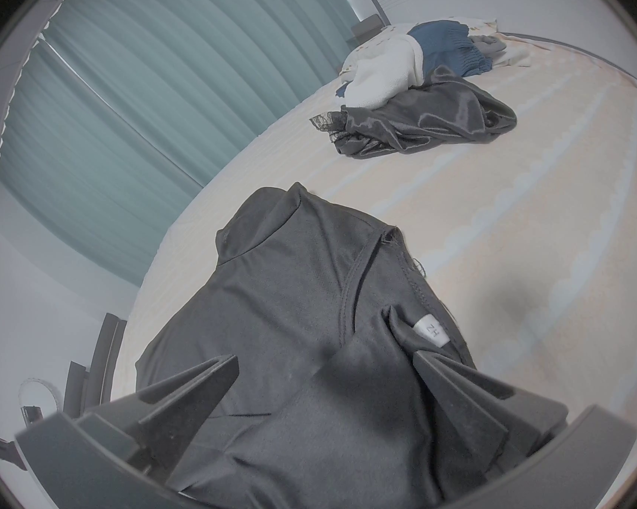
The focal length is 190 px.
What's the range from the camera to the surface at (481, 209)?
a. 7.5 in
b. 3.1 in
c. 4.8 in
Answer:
c.
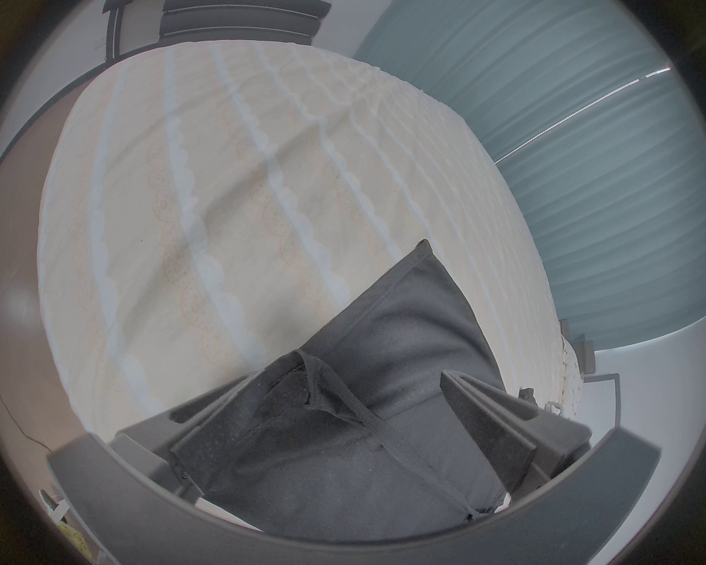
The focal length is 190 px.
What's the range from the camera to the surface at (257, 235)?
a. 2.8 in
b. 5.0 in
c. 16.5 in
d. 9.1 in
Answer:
b.
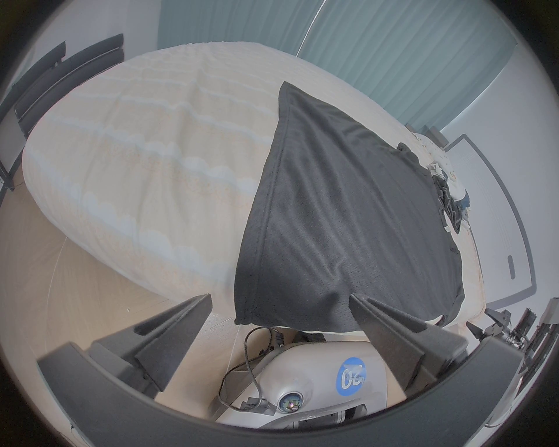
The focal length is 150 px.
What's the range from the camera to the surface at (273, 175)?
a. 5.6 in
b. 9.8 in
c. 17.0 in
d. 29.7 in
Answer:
a.
